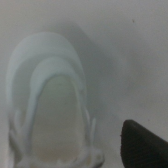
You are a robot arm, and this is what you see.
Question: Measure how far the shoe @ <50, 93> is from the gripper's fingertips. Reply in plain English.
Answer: Close to 2.8 cm.

